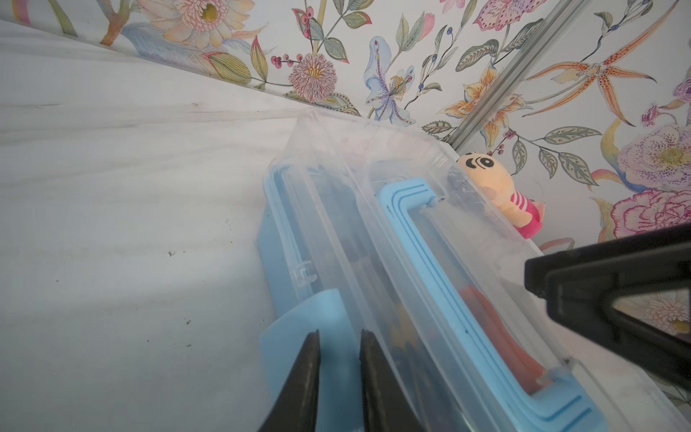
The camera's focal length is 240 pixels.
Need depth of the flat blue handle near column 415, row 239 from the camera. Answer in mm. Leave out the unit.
119
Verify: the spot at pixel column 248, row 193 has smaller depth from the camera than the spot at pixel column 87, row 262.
Nope.
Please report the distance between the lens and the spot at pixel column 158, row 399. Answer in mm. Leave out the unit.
135
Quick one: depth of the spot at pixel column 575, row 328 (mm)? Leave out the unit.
77
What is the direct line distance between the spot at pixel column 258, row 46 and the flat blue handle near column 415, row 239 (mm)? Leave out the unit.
412
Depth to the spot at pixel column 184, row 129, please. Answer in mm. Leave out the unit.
271
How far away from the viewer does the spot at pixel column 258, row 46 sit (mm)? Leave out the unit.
390
